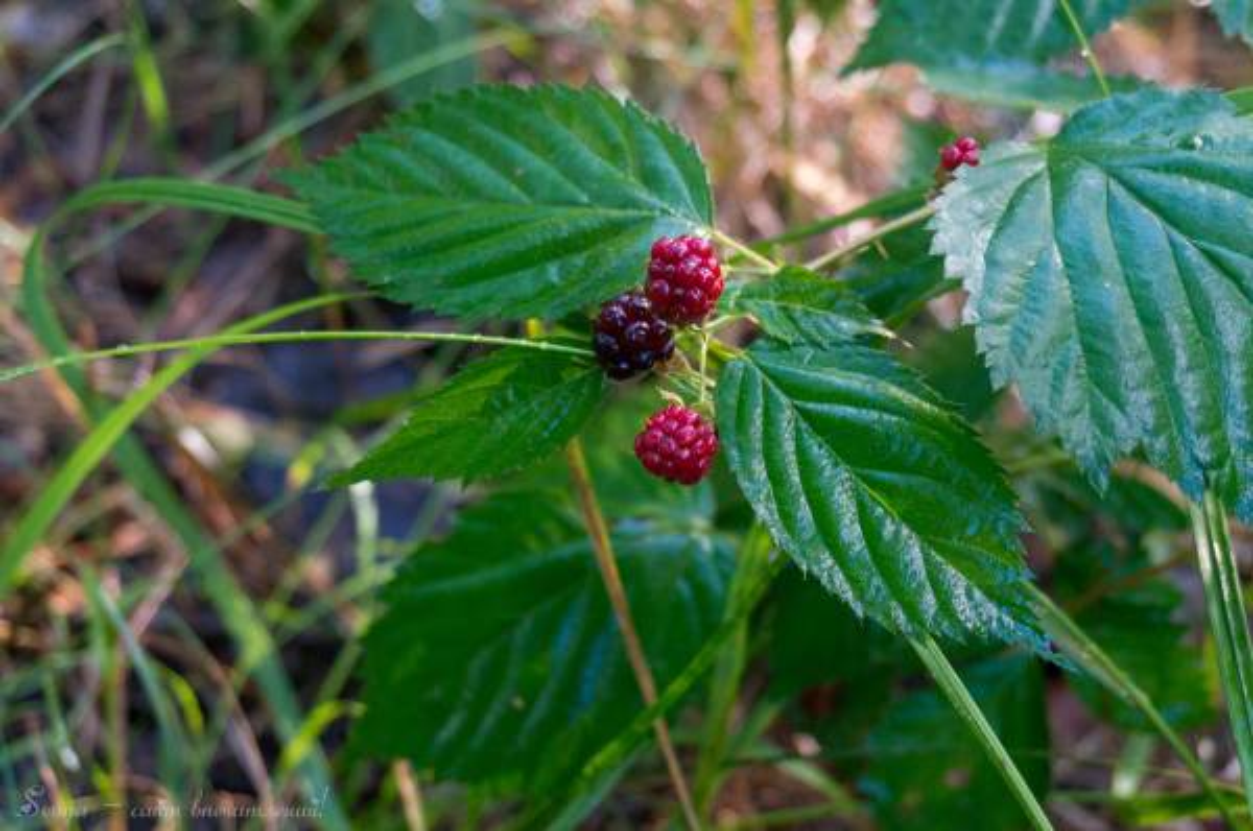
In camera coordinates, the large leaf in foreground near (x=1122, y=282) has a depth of 32 cm.
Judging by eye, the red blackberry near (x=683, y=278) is 31 cm from the camera.
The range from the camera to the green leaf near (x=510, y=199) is 35 cm.
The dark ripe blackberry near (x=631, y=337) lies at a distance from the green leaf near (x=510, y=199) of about 5 cm.
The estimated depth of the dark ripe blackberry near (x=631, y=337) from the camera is 31 cm.
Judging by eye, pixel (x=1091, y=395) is 31 cm from the camera.
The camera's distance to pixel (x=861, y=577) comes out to 30 cm.
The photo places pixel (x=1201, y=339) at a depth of 31 cm.
